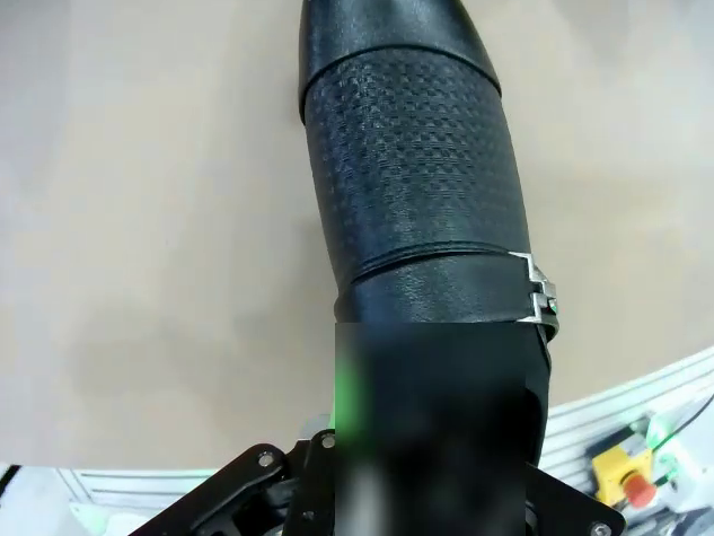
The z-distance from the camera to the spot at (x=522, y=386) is 10 centimeters.
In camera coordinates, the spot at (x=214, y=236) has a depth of 19 centimeters.
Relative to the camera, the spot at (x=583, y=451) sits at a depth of 44 centimeters.
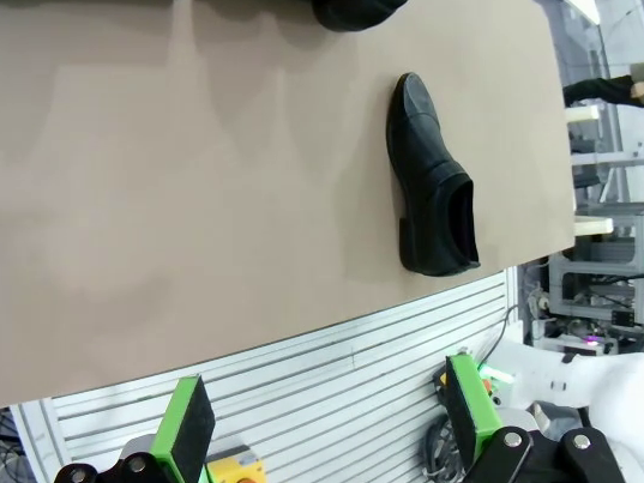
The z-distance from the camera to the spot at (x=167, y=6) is 39 centimeters.
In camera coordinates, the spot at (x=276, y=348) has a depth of 63 centimeters.
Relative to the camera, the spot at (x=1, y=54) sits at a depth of 30 centimeters.
